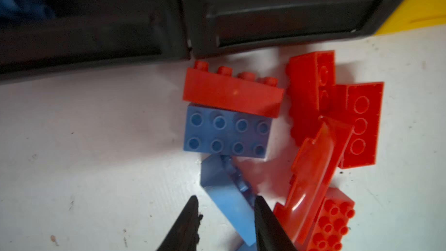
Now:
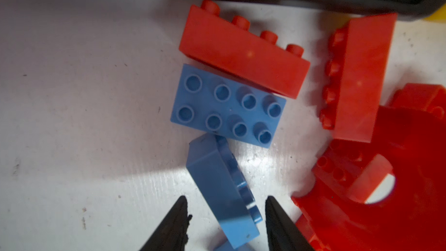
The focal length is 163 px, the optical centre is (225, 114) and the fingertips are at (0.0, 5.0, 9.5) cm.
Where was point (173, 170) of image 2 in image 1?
[191, 188]
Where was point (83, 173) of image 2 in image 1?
[120, 201]
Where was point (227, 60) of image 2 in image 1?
[218, 100]
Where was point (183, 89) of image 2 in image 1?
[190, 125]
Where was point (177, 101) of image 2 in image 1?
[186, 135]
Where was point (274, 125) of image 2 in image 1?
[265, 139]
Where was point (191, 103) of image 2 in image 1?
[197, 134]
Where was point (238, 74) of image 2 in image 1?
[229, 108]
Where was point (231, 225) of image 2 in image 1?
[242, 226]
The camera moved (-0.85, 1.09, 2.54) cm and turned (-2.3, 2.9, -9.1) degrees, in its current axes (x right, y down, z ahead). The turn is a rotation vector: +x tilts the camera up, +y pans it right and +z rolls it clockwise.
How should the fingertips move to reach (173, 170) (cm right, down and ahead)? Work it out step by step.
Same point in image 1: (191, 188)
Lens distortion: small
Corrected for the turn = (191, 188) rotated by (2.3, -2.9, 9.1) degrees = (172, 174)
Shift in y = 174 - 170 = 4 px, too small to triangulate
Estimated depth ≈ 11.9 cm
Right of the camera ≈ -3.8 cm
Down from the camera ≈ 3.8 cm
Offset = (right, down, depth) - fingertips = (-3.8, 3.8, 11.9) - (0.0, 5.0, 9.5) = (-3.8, -1.2, 2.4) cm
Would closing now pinch that exact spot? no
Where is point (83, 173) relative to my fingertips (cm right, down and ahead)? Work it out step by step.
Same point in image 1: (120, 201)
Lens distortion: small, but non-square pixels can throw off triangulation
Estimated depth ≈ 11.1 cm
Right of the camera ≈ -9.7 cm
Down from the camera ≈ 3.8 cm
Offset = (right, down, depth) - fingertips = (-9.7, 3.8, 11.1) - (0.0, 5.0, 9.5) = (-9.7, -1.2, 1.6) cm
Would closing now pinch that exact spot? no
